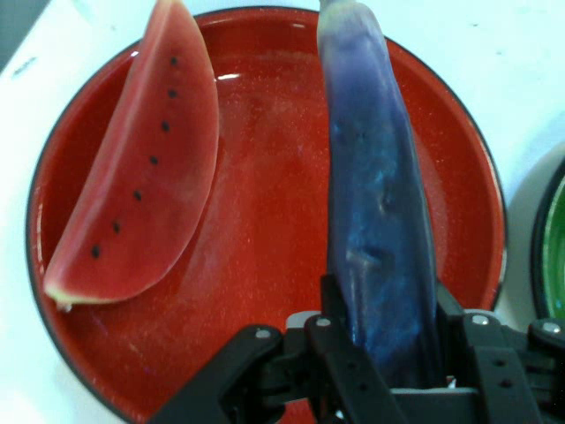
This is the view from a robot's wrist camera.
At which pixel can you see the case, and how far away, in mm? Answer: I'd need a view that shows the case, and this one doesn't.
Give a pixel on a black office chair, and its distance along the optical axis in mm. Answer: I can't tell, because I don't see any black office chair.
